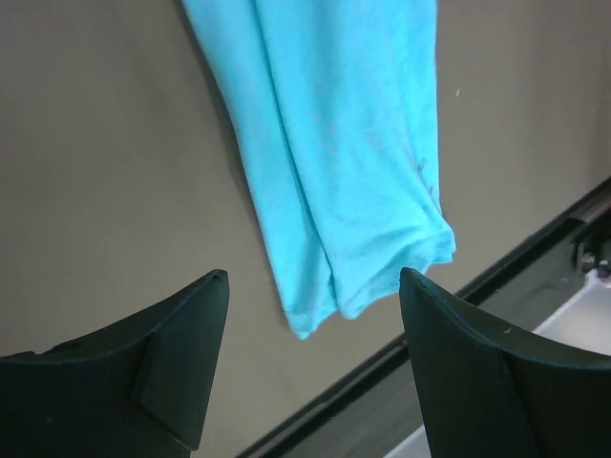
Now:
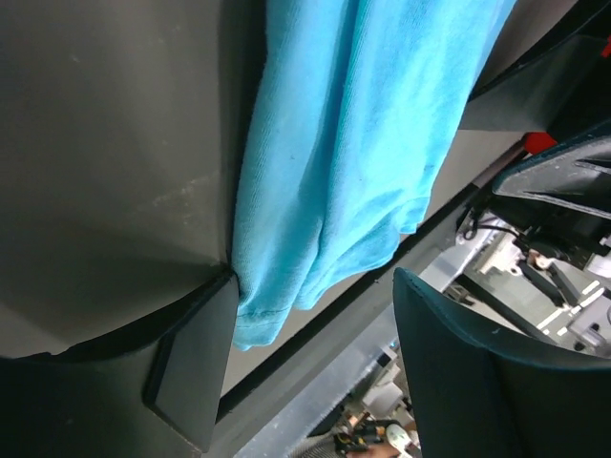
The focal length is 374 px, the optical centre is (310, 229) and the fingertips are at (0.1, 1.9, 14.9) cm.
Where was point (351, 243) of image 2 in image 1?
[376, 270]
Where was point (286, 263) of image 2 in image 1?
[310, 277]
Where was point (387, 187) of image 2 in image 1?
[389, 225]
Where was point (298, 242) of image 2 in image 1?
[313, 263]
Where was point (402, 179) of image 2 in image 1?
[405, 219]
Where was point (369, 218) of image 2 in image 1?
[381, 249]
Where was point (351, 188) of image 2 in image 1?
[336, 225]
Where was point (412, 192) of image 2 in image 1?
[430, 228]
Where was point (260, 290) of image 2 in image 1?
[297, 295]
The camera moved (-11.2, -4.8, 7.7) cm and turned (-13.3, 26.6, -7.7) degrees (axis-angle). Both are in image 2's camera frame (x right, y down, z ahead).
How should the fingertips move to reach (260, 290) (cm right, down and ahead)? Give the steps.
Match in image 1: (297, 295)
Lens distortion: small
Without the rotation = (297, 295) rotated by (13.3, -26.6, 7.7) degrees = (103, 194)
Shift in x = 103 − 260 = -157 px
Pixels from centre = 103 − 310 = -207 px
Depth = (focal length × move right − pixels from centre × move ahead) / shift = (374 × (-11.2) − (-207) × 7.7) / (-157) = (-4188.8 − (-1593.9)) / (-157) = -2594.9 / (-157) = 16.5 cm
Right of the camera = (x − centre x) × depth / focal length = (260 − 310) × 16.5 / 374 = -2.2 cm
Down from the camera = (y − centre y) × depth / focal length = (290 − 229) × 16.5 / 374 = 2.7 cm
From the fingertips = (right, down, depth) − fingertips = (-2.2, 2.7, 16.5) − (0.1, 1.9, 14.9) = (-2.3, 0.8, 1.6) cm
Between the fingers? maybe
